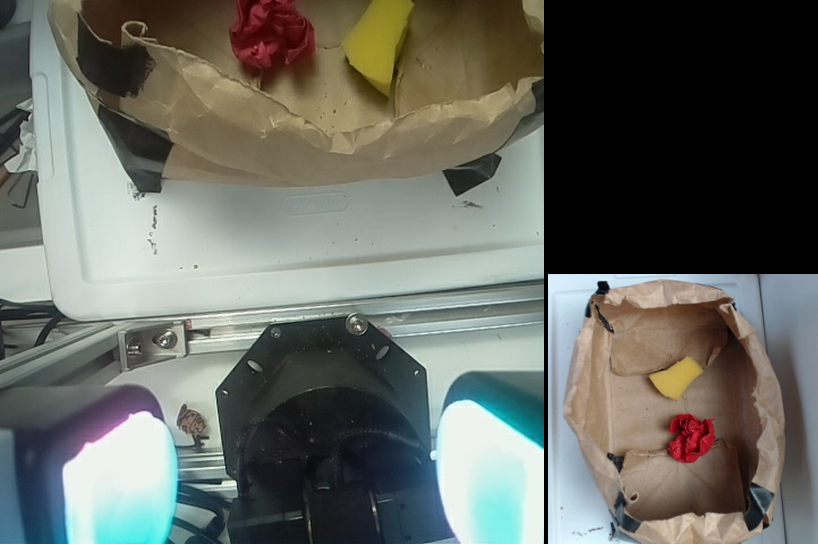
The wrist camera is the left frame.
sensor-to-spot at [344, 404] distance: 20.5 cm.
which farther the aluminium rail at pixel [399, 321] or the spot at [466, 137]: The aluminium rail at pixel [399, 321].
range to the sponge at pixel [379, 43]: 24.4 cm.
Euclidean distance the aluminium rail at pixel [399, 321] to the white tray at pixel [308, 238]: 9.3 cm.
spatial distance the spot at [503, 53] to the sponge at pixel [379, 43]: 8.9 cm.
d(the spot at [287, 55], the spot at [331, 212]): 11.3 cm.
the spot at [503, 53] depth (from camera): 24.2 cm.
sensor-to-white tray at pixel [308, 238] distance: 28.4 cm.
